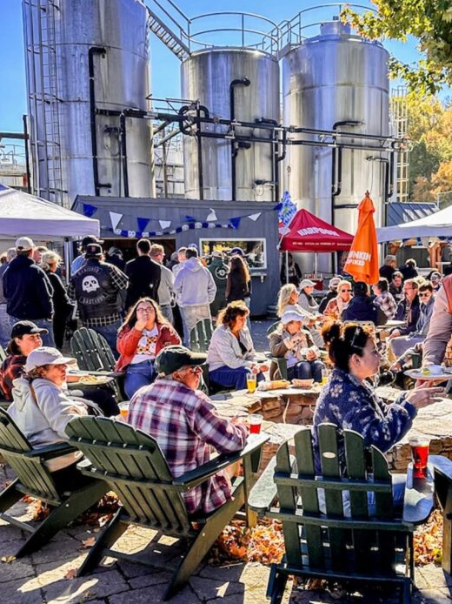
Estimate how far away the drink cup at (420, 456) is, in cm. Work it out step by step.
Edge pixels: (419, 439), (419, 478)
Real span ≈ 23.2 cm
Span in the image = 478 - 439 = 39 px
Focal length ≈ 570 px
Depth = focal length × real span / span in the image = 570 × 23.2 / 39 = 339.1 cm
